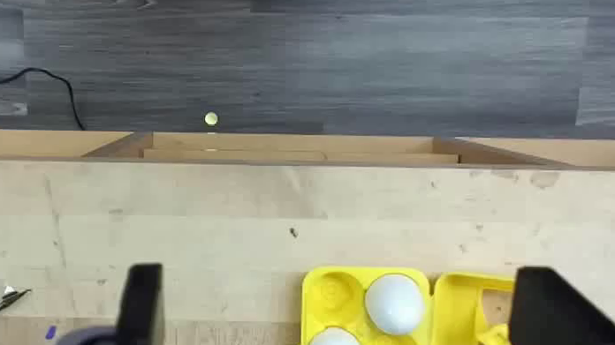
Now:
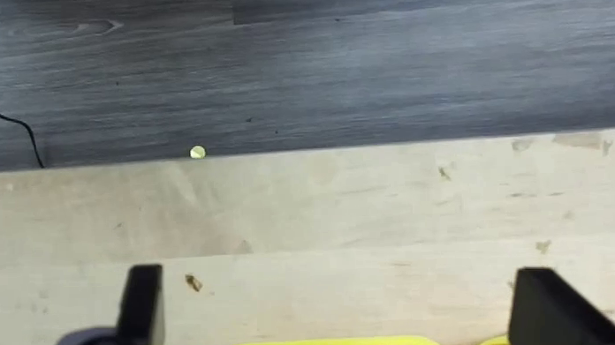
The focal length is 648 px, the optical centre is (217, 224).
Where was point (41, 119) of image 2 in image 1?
[78, 77]
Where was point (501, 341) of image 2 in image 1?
[453, 273]
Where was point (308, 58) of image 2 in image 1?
[311, 47]
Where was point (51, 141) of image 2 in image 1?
[86, 97]
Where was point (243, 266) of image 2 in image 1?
[321, 226]
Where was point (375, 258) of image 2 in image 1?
[392, 226]
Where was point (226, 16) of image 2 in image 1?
[245, 4]
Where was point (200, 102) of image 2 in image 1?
[216, 76]
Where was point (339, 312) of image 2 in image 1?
[370, 254]
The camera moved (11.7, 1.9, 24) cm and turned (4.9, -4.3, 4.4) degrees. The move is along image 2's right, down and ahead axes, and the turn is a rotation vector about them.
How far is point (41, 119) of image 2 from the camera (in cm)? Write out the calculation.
Same point in image 1: (78, 77)
Lens distortion: small
Without the rotation = (78, 77) rotated by (-4.9, 4.3, -4.4) degrees = (121, 145)
Parallax in x = 121 − 41 = 80 px
Pixels from centre = 121 − 217 = -96 px
Depth = (focal length × move right − pixels from centre × move ahead) ÷ parallax = (648 × 11.7 − (-96) × 24) ÷ 80 = (7581.6 − (-2304)) ÷ 80 = 9885.6 ÷ 80 = 123.6 cm
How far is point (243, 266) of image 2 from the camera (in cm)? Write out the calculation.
Same point in image 1: (321, 226)
Lens distortion: small
Without the rotation = (321, 226) rotated by (-4.9, 4.3, -4.4) degrees = (374, 272)
Parallax in x = 374 − 243 = 131 px
Pixels from centre = 374 − 217 = 157 px
Depth = (focal length × move right − pixels from centre × move ahead) ÷ parallax = (648 × 11.7 − 157 × 24) ÷ 131 = (7581.6 − 3768) ÷ 131 = 3813.6 ÷ 131 = 29.1 cm
